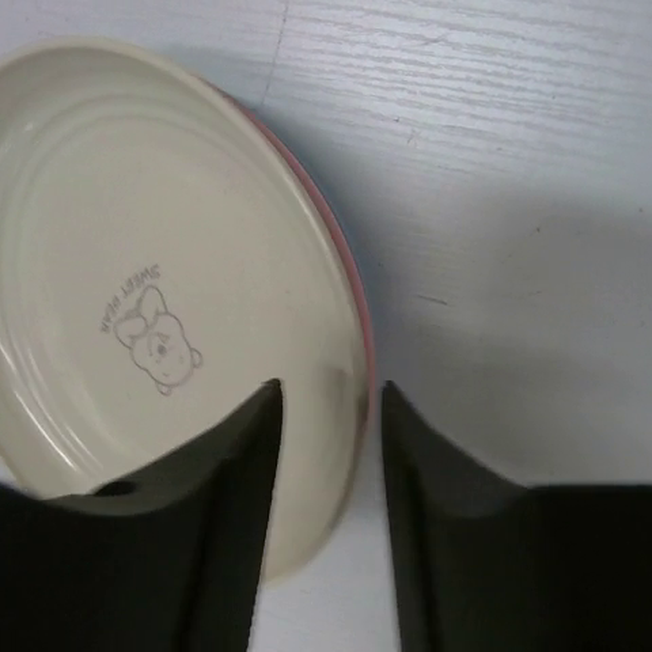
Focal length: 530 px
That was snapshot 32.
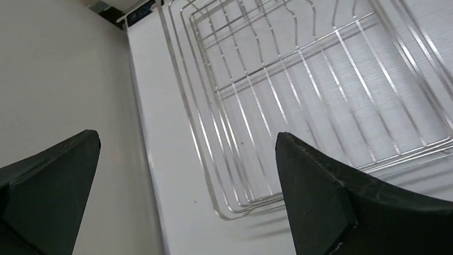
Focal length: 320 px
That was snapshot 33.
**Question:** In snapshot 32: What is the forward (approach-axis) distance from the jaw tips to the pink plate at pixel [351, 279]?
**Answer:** About 3.9 centimetres.

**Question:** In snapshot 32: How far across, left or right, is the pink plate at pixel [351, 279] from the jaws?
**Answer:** Right by 0.5 centimetres.

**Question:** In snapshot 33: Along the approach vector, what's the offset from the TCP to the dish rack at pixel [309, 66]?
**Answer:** About 28.4 centimetres.

